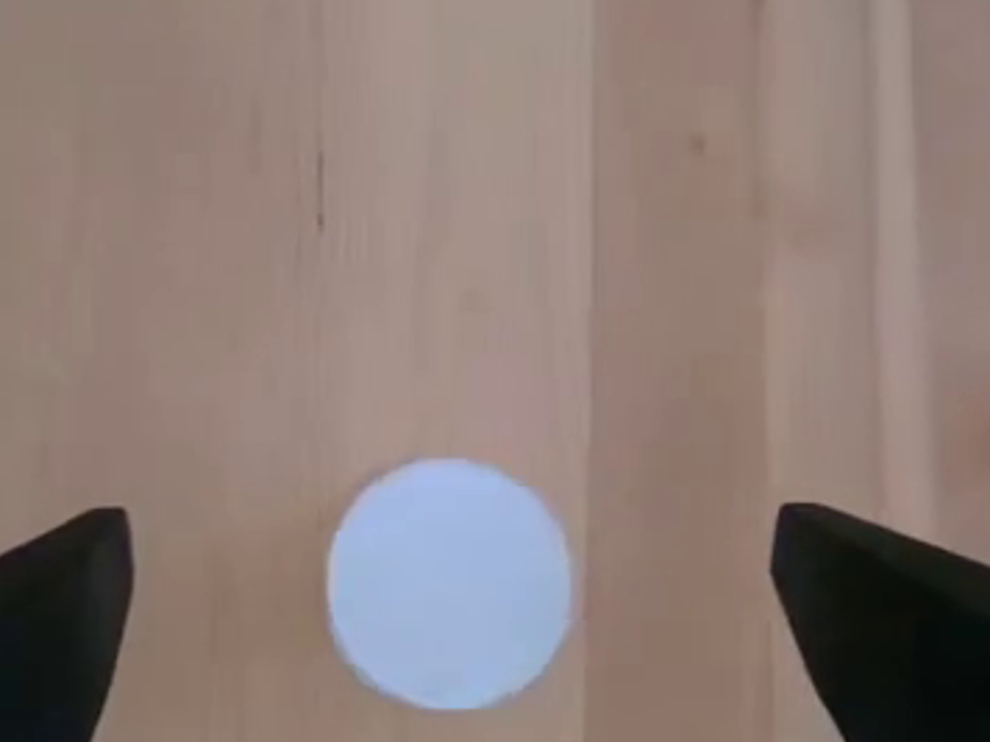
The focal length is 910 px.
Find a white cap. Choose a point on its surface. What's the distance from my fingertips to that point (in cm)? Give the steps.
Where the fingertips would meet: pixel (459, 557), depth ≈ 10.9 cm
White cap: pixel (451, 579), depth ≈ 16.2 cm
Ahead = object depth − fingertip depth = 16.2 − 10.9 = 5.3 cm
Right of the fingertips ≈ 0.4 cm
Down from the fingertips ≈ 1.3 cm
Distance = √(ahead² + right² + down²) = √(5.3² + 0.4² + 1.3²) = 5.5 cm
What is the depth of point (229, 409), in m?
0.23
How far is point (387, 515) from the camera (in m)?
0.16
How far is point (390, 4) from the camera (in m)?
0.26
